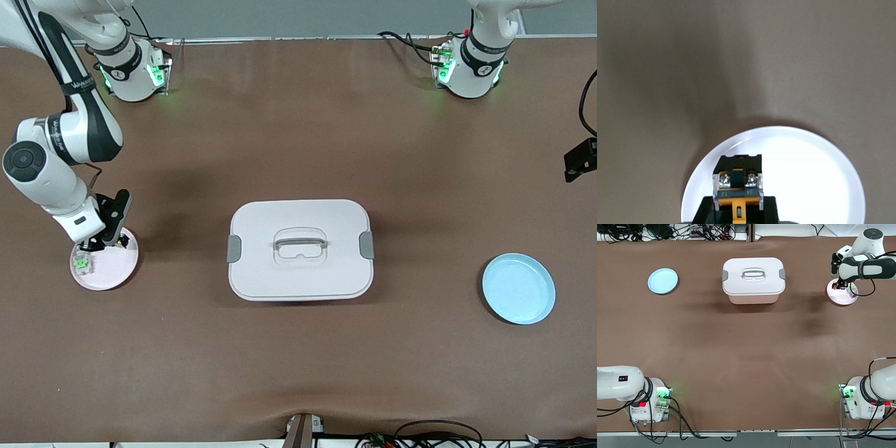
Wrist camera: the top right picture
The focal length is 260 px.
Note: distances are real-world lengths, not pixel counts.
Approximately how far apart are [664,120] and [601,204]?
0.365ft

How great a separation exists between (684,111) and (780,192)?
12.7cm

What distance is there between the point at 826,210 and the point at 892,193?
77mm

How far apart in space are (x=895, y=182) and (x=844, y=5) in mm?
193

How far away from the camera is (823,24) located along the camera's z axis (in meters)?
0.24

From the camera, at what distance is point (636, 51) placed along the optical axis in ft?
0.79

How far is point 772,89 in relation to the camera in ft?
0.82

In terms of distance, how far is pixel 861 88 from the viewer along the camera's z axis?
252 mm

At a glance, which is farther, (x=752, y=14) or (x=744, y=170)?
(x=752, y=14)

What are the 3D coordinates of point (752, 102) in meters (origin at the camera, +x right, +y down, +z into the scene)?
(0.006, -0.009, 0.251)

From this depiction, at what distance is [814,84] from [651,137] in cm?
16.9

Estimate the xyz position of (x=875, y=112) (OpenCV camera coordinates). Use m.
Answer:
(0.132, 0.000, 0.256)

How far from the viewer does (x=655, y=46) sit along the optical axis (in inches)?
9.52

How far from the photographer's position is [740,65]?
24.6 cm

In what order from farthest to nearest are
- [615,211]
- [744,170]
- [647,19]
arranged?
[615,211]
[647,19]
[744,170]

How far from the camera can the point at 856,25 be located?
0.24 meters

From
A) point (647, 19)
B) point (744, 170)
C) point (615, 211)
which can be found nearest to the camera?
point (744, 170)

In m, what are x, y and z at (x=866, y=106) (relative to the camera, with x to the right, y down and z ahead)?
(0.122, -0.006, 0.255)

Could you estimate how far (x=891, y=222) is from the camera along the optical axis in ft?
0.90

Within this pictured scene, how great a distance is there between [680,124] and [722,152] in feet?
0.17

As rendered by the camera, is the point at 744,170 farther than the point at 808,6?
No

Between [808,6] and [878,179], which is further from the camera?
[878,179]

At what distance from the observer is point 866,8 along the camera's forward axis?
0.24 metres
